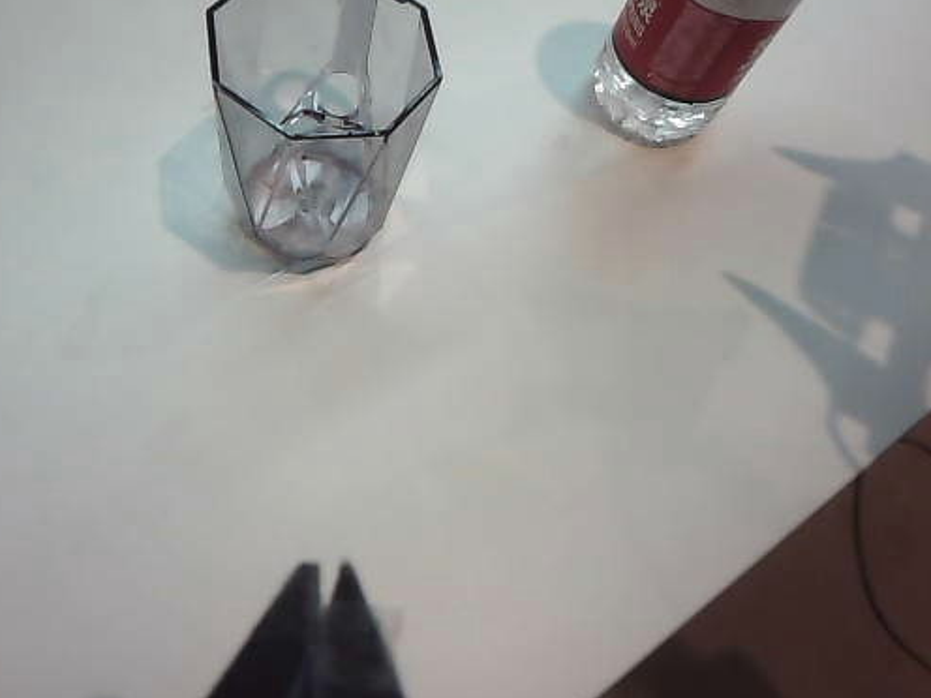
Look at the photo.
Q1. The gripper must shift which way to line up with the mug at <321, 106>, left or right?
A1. left

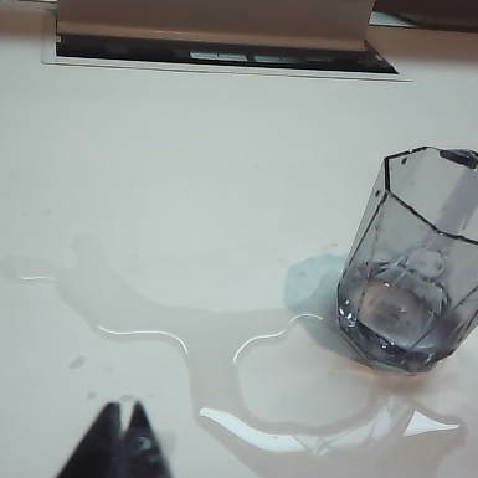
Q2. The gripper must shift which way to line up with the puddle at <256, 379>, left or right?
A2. right

